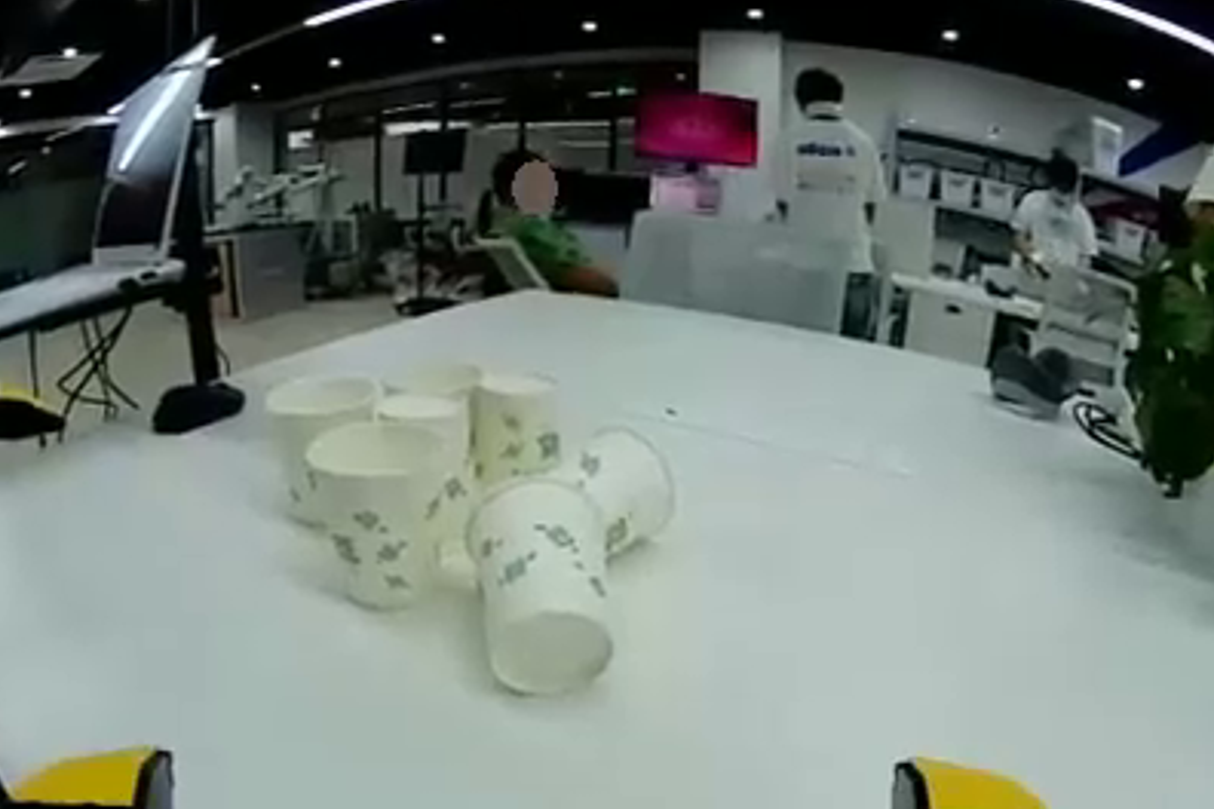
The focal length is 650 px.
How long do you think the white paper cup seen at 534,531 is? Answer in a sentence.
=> Tip to tip, the white paper cup seen at 534,531 measures about 10.2 cm.
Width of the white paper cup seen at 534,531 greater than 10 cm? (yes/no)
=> No.
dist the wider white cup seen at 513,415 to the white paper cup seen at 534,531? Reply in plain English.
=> Straight-line distance, the wider white cup seen at 513,415 to the white paper cup seen at 534,531: 13.6 cm.
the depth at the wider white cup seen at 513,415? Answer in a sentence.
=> From where the picture was taken, the wider white cup seen at 513,415 is about 41.1 cm away.
